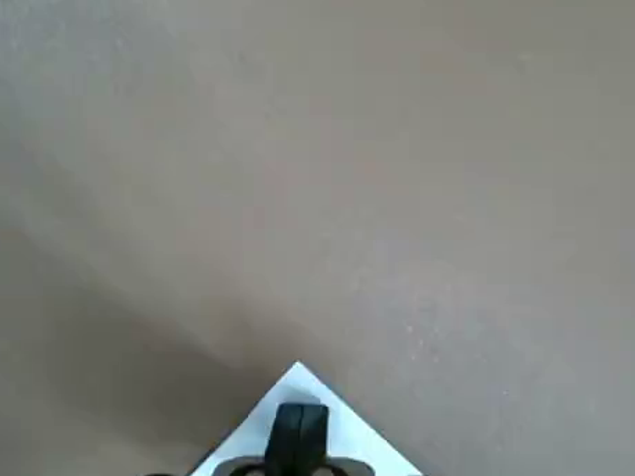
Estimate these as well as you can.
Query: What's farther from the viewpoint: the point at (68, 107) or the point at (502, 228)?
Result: point at (502, 228)
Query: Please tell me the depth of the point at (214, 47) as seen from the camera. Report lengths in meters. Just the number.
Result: 0.145
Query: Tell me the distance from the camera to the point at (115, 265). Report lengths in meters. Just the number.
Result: 0.144
